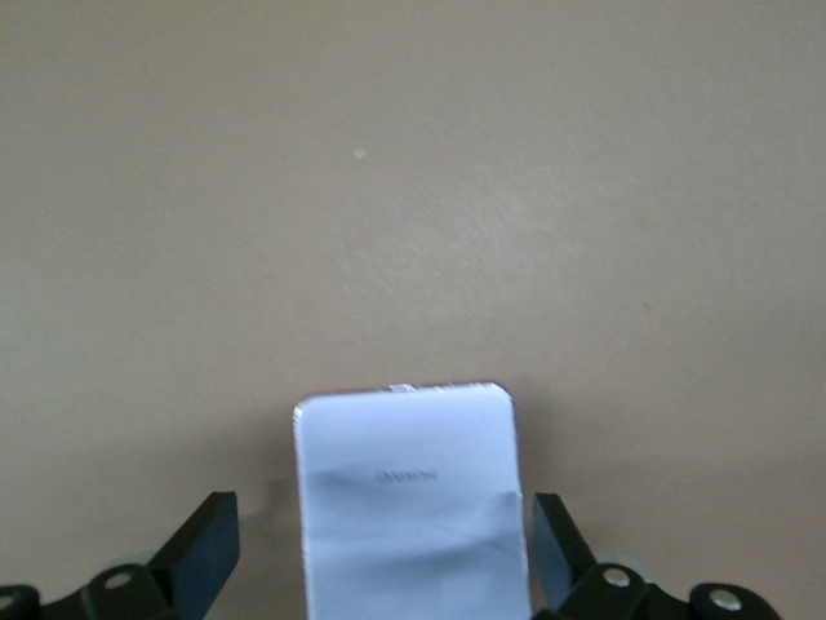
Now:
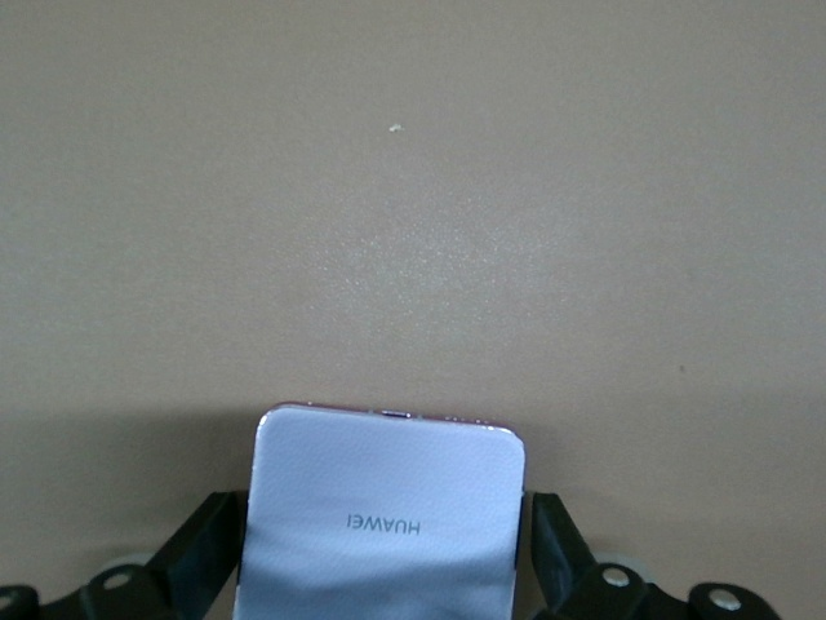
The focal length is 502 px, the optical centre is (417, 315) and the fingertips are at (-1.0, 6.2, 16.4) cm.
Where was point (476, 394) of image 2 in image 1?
[470, 362]
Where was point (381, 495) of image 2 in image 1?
[402, 455]
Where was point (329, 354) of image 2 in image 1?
[342, 350]
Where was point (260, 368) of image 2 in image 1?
[289, 372]
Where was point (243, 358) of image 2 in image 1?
[275, 366]
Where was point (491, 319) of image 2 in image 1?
[470, 296]
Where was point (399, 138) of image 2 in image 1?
[365, 161]
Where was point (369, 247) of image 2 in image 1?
[358, 257]
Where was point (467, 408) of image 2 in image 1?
[464, 375]
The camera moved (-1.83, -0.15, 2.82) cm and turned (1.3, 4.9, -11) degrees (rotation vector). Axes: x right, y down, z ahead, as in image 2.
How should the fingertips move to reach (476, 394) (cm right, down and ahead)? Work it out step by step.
In image 1: (470, 362)
Lens distortion: small
With the camera's turn undone = (470, 362) rotated by (-1.3, -4.9, 11) degrees = (416, 378)
Disparity in x = 416 - 476 = -60 px
Pixels from centre = 416 - 417 = -1 px
Depth = (focal length * move right - pixels from centre * move ahead) / disparity = (502 * (-1.83) - (-1) * 2.82) / (-60) = (-918.66 - (-2.82)) / (-60) = -915.84 / (-60) = 15.3 cm
Right of the camera = (x - centre x) * depth / focal length = (476 - 417) * 15.3 / 502 = 1.8 cm
Down from the camera = (y - centre y) * depth / focal length = (394 - 315) * 15.3 / 502 = 2.4 cm
From the fingertips = (right, down, depth) - fingertips = (1.8, 2.4, 15.3) - (-1.0, 6.2, 16.4) = (2.8, -3.8, -1.1) cm
If I closed now, would that point be between the fingertips? no
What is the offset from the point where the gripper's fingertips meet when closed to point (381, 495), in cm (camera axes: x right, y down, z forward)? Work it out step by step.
In image 1: (402, 455)
Lens distortion: small
With the camera's turn undone = (402, 455) rotated by (-1.3, -4.9, 11) degrees = (331, 459)
Disparity in x = 331 - 381 = -50 px
Pixels from centre = 331 - 417 = -86 px
Depth = (focal length * move right - pixels from centre * move ahead) / disparity = (502 * (-1.83) - (-86) * 2.82) / (-50) = (-918.66 - (-242.52)) / (-50) = -676.14 / (-50) = 13.5 cm
Right of the camera = (x - centre x) * depth / focal length = (381 - 417) * 13.5 / 502 = -1.0 cm
Down from the camera = (y - centre y) * depth / focal length = (495 - 315) * 13.5 / 502 = 4.8 cm
From the fingertips = (right, down, depth) - fingertips = (-1.0, 4.8, 13.5) - (-1.0, 6.2, 16.4) = (0.0, -1.4, -2.9) cm
If I closed now, would that point be between the fingertips? maybe
